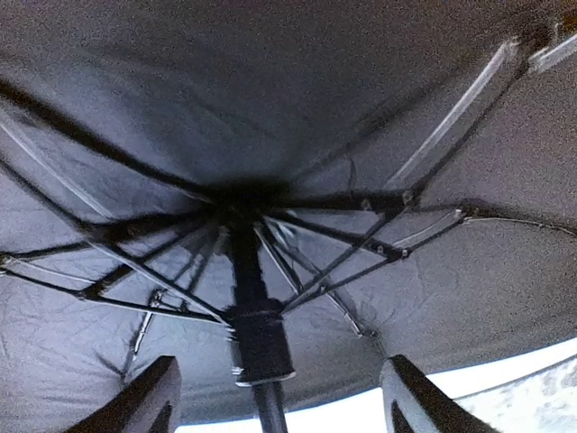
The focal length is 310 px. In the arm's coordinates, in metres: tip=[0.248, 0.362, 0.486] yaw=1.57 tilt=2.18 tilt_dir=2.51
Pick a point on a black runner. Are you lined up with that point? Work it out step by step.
Black runner: at (262, 346)
Where the gripper would land if it went straight down: (281, 374)
Offset right in the image ≈ 0.002 m
Offset up in the image ≈ -0.002 m
Image right, in the arm's axes = (cos(yaw), sin(yaw)) = (cos(1.57), sin(1.57)) = (0.001, 1.000)
Image up, in the arm's axes = (-sin(yaw), cos(yaw)) = (-1.000, 0.001)
Move = offset right × image right + offset up × image up = 0.002 × (0.001, 1.000) + (-0.002) × (-1.000, 0.001) = (0.002, 0.002) m
New position = tip + move = (0.248, 0.362) + (0.002, 0.002) = (0.250, 0.364) m
Distance to move = √(0.002² + 0.002²) = 0.003 m
Lined up (within 0.02 m)? 0.003 < 0.02, so yes
